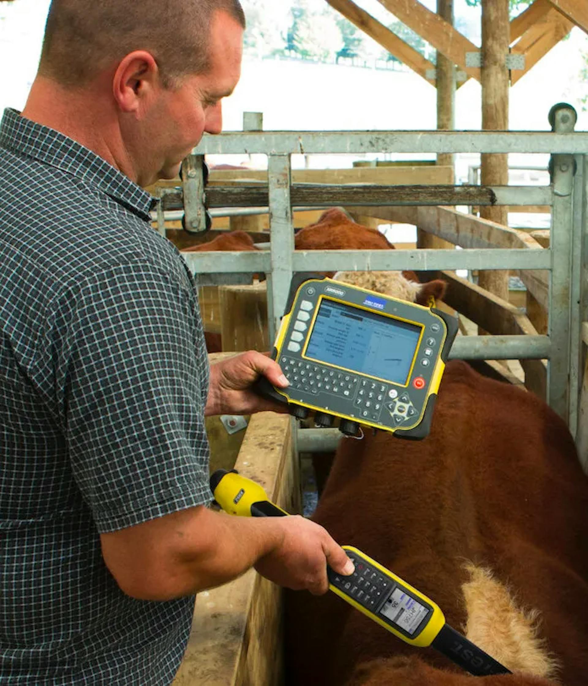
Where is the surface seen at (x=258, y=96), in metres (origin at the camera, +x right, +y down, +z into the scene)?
(-1.20, -8.43, 30.09)

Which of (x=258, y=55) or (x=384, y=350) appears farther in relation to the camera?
(x=258, y=55)

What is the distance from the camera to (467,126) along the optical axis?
30328mm

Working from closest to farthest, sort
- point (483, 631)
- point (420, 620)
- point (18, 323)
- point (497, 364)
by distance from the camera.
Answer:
1. point (18, 323)
2. point (420, 620)
3. point (483, 631)
4. point (497, 364)

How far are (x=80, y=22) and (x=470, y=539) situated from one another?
1561mm

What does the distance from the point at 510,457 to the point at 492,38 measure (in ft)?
13.3

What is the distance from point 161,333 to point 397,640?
1.19 m

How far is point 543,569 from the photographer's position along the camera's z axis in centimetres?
219

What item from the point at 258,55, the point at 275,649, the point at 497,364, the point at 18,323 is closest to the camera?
the point at 18,323

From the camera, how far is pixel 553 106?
9.05 ft

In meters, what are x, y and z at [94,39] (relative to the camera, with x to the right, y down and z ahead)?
(-0.26, -0.39, 1.14)

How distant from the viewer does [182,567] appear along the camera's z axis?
1.09m

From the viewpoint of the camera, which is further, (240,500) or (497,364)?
(497,364)

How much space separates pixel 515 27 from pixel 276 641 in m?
7.81

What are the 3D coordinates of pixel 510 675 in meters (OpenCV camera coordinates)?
(0.36, 0.55, 1.45)

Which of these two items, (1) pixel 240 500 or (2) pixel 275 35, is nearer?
(1) pixel 240 500

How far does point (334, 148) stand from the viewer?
8.96 ft

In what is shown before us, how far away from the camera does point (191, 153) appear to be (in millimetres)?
2773

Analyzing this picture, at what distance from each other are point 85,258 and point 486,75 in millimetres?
5347

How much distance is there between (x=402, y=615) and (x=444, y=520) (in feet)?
2.42

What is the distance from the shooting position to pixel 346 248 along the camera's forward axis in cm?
436

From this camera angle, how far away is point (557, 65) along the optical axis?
34.6 metres

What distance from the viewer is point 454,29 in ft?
20.4
